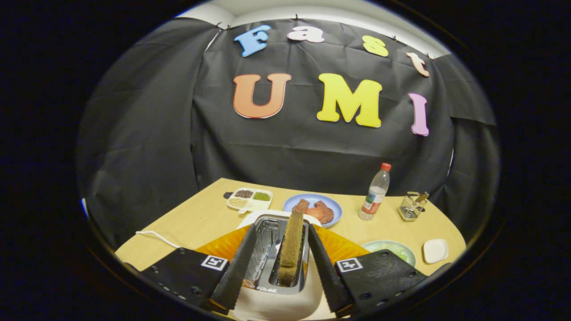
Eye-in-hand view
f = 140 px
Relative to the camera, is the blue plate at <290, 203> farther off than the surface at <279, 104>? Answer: no
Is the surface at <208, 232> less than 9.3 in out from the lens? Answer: no
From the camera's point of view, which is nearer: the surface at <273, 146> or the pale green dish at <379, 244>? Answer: the pale green dish at <379, 244>
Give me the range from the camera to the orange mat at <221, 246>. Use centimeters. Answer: 8 cm
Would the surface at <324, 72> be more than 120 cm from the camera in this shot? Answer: no
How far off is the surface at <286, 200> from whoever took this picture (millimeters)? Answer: 505 mm
